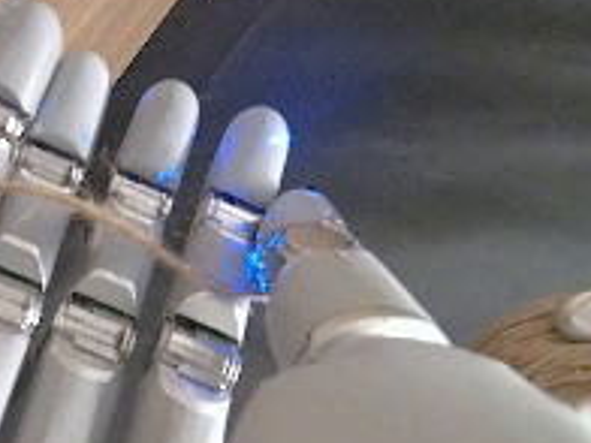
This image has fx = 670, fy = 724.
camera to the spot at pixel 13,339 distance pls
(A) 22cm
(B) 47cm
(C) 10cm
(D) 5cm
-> (C) 10cm
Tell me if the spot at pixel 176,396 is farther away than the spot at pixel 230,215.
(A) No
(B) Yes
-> (A) No
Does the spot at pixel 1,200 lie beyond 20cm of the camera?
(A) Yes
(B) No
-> (B) No
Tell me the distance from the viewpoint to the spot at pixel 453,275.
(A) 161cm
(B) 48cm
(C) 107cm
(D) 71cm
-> (D) 71cm
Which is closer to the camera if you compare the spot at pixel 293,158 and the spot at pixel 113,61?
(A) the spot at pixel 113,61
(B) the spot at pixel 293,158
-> (A) the spot at pixel 113,61
